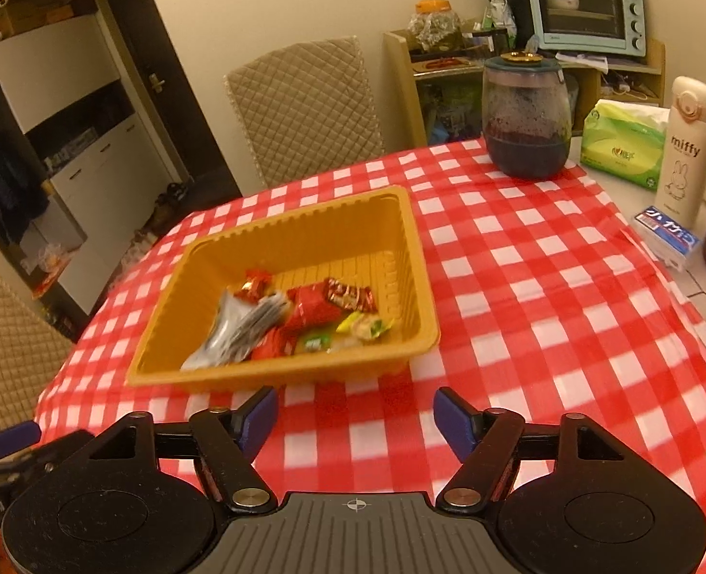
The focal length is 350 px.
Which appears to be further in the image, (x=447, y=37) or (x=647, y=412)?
(x=447, y=37)

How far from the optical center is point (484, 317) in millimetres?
303

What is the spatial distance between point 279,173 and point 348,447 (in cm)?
105.7

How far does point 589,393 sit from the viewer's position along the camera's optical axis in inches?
8.86

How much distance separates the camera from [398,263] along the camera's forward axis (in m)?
0.369

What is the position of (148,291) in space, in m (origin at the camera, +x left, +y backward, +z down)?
(0.316, -0.492, 0.004)

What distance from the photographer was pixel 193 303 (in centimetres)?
38.2

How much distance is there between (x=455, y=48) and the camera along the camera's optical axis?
909mm

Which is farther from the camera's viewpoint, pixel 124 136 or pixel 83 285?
pixel 124 136

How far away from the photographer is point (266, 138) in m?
1.068

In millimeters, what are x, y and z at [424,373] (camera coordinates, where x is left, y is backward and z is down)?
(-58, -282, 70)

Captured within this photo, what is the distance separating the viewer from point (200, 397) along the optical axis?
0.322 metres

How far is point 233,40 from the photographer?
40.30 inches

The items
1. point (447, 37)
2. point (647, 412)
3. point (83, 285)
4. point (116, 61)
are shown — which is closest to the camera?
point (647, 412)

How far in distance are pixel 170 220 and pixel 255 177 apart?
5.104 feet

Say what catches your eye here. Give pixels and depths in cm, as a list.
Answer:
- orange plastic tray (280,366): 24.3 cm
- red packet (311,305): 32.6 cm
- silver-grey packet (243,330): 31.4 cm
- small red wrapped candy (255,284): 39.8 cm

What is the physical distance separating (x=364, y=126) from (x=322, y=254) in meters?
0.814

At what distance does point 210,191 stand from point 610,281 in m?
2.944
